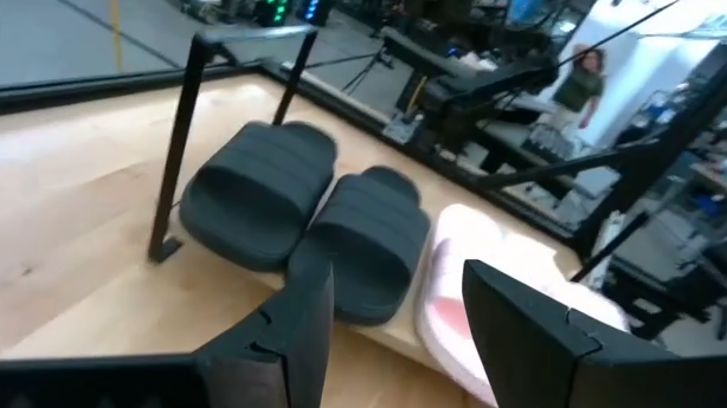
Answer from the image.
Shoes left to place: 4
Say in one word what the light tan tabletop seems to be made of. Wood
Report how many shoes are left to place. There are 4 shoes left to place.
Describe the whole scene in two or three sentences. Two dark slide sandals and some pale pink footwear sit in a row near a wooden surface, with a thin black metal frame beside them. Black gripper fingers reach in from the bottom of the view. Behind the table is a blurry, cluttered workspace with equipment and a person standing in the distance.
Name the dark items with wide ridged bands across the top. They are a pair of slide sandals.
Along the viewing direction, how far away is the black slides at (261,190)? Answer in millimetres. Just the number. 292
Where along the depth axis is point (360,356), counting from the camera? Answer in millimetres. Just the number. 315
